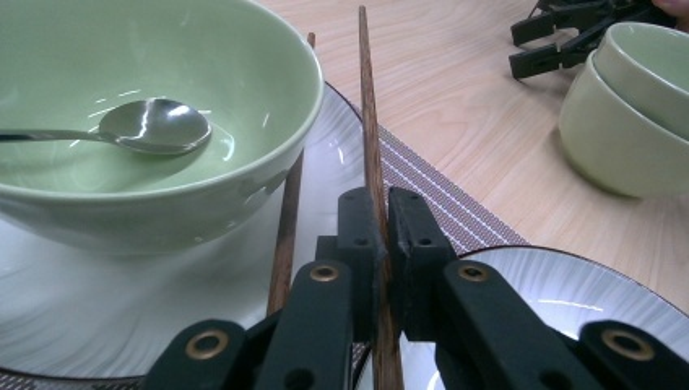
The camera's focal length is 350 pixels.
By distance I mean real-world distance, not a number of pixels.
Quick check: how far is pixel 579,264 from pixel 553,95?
25.1 cm.
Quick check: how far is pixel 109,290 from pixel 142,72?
9.9 cm.
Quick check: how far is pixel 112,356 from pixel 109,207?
7.2 cm.
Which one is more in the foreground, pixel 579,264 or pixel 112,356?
Pixel 112,356.
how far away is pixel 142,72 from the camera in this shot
16.4 cm.
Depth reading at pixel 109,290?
13.7 cm.
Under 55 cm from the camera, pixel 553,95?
Yes.
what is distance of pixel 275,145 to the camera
15.9 cm.
